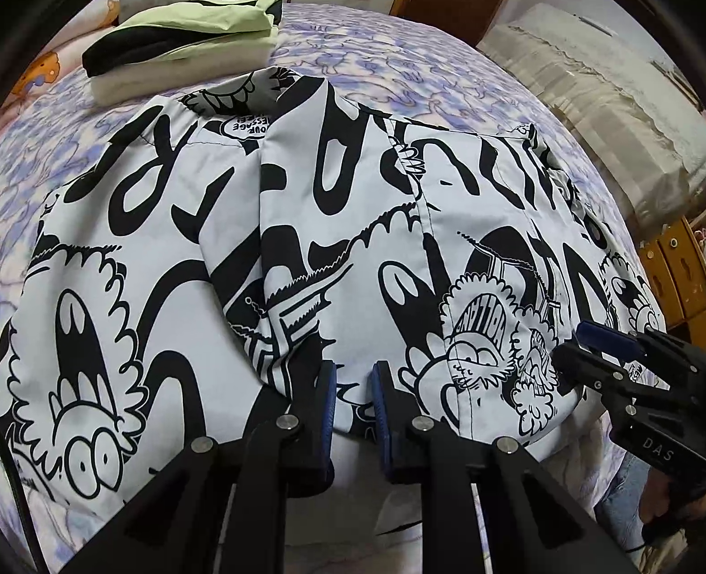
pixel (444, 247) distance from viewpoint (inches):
5.8
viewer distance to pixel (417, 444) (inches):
2.8
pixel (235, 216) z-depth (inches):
5.8
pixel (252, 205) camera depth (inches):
6.0
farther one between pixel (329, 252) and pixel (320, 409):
pixel (329, 252)
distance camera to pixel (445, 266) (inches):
5.6
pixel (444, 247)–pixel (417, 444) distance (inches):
4.2
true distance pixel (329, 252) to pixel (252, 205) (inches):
2.3
